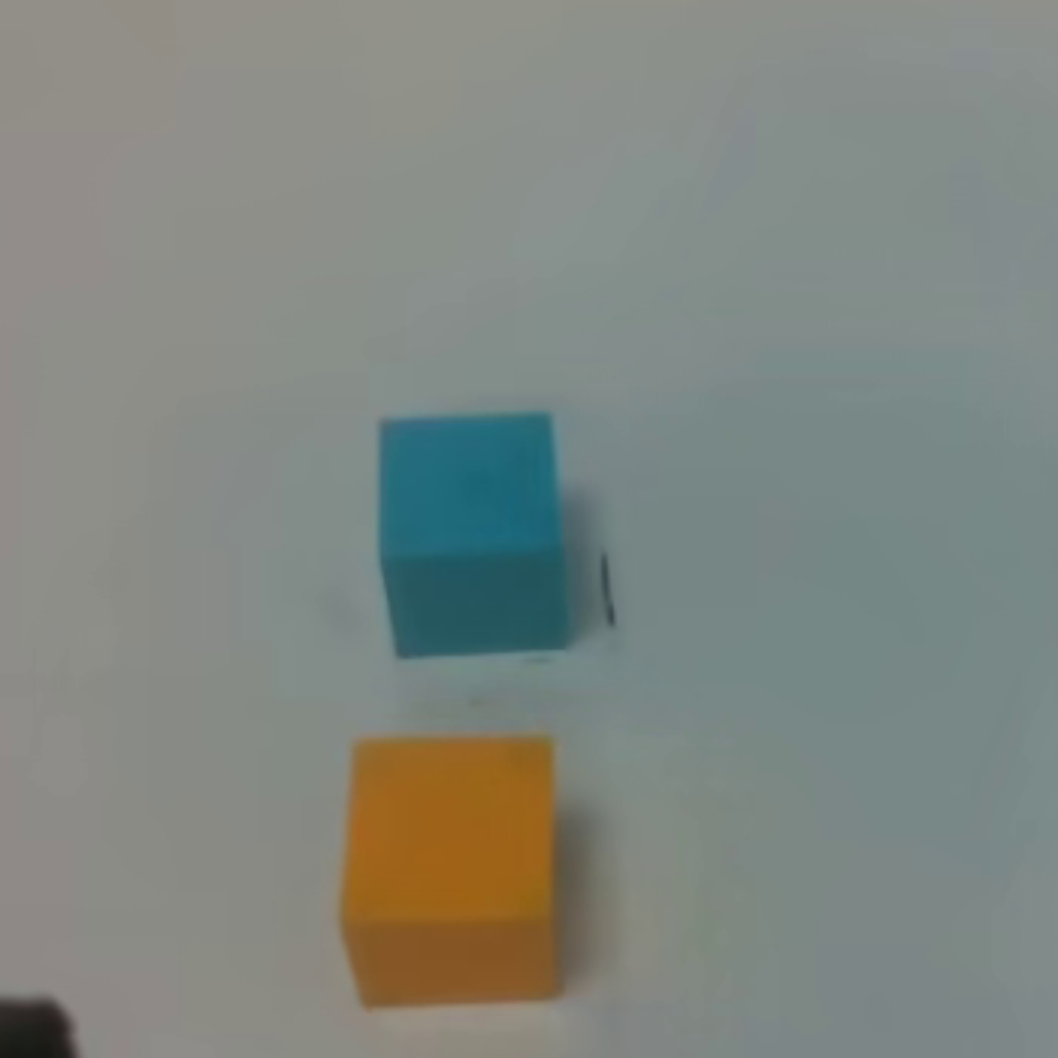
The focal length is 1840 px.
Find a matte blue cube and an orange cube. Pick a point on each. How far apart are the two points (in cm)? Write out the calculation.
Matte blue cube: pixel (470, 491), depth ≈ 41.2 cm
Orange cube: pixel (448, 817), depth ≈ 36.5 cm
Gap across the image ≈ 6.8 cm
Depth gap = 41.2 - 36.5 = 4.7 cm
Distance = √(gap across the image² + depth gap²) = √(6.8² + 4.7²) = 8.3 cm
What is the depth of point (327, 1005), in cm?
37.8
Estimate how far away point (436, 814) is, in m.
0.365
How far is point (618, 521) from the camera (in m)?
0.464
